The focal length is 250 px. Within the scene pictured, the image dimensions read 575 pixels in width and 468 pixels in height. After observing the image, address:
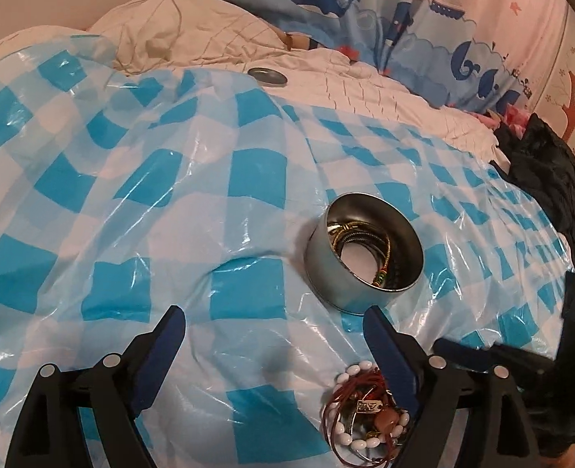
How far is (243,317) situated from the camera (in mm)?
171

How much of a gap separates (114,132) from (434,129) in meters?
0.833

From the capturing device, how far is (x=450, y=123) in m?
0.710

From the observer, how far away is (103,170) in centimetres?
21.3

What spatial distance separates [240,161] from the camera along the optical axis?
0.721 feet

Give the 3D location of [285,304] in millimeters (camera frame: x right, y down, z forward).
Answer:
(-1, 53, 185)

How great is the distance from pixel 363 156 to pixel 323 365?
303 millimetres

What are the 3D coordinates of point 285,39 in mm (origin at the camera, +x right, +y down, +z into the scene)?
(6, -699, 716)

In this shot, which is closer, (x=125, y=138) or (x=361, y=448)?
(x=361, y=448)

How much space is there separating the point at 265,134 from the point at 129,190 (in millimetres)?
142

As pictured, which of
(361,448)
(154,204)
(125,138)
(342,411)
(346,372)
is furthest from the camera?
(125,138)

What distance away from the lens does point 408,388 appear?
67mm

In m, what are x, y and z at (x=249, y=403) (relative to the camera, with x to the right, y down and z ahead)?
(-0.022, 0.105, 0.132)

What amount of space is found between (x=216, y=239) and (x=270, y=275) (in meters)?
0.049

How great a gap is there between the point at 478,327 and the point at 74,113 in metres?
0.505

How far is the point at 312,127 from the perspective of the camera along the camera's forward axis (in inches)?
14.96

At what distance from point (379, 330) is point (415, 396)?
36mm

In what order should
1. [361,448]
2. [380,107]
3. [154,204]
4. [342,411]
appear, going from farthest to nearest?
[380,107] > [154,204] > [342,411] > [361,448]

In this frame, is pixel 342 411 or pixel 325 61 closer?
pixel 342 411

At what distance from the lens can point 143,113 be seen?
0.289 metres

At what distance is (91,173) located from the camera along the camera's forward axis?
0.203 metres

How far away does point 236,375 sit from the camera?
0.144 m

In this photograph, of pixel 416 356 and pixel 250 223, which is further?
pixel 250 223
